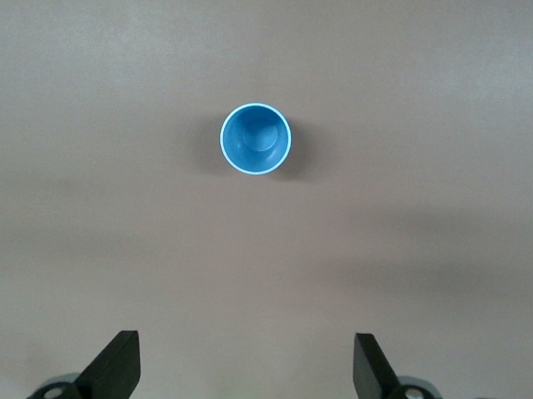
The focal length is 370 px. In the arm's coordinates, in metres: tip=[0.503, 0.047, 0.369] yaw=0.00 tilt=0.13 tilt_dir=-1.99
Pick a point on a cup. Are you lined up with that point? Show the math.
Cup: pixel (254, 139)
Where the gripper would land: (277, 191)
Error right in the image: about -0.031 m
Error up in the image: about 0.073 m
Image right, in the arm's axes = (cos(yaw), sin(yaw)) = (cos(0.00), sin(0.00)) = (1.000, 0.000)
Image up, in the arm's axes = (-sin(yaw), cos(yaw)) = (0.000, 1.000)
Move = error right * image right + error up * image up = -0.031 * (1.000, 0.000) + 0.073 * (0.000, 1.000) = (-0.031, 0.073) m
New position = tip + move = (0.503, 0.047) + (-0.031, 0.073) = (0.472, 0.120) m
Distance to move = sqrt((-0.031)^2 + 0.073^2) = 0.079 m
Lined up (within 0.02 m)? 0.079 >= 0.02, so no
